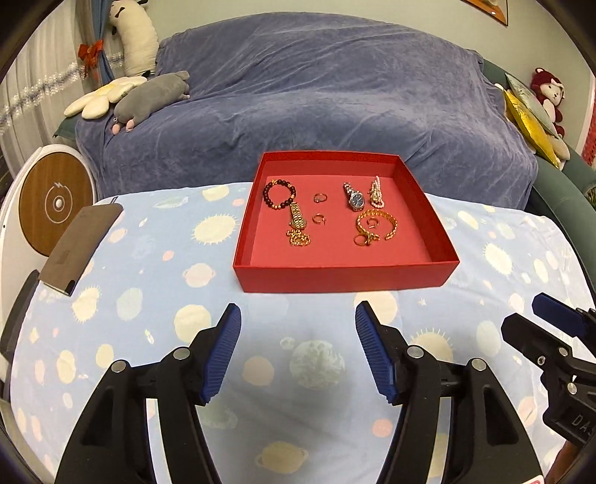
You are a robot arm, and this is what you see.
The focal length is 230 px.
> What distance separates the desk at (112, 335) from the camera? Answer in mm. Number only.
200
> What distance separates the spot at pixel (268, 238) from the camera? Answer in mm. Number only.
299
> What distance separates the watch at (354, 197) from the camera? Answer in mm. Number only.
327
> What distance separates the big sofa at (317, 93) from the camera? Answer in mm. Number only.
795
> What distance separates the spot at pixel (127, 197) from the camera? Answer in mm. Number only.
382
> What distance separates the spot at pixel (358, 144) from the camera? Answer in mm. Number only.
693
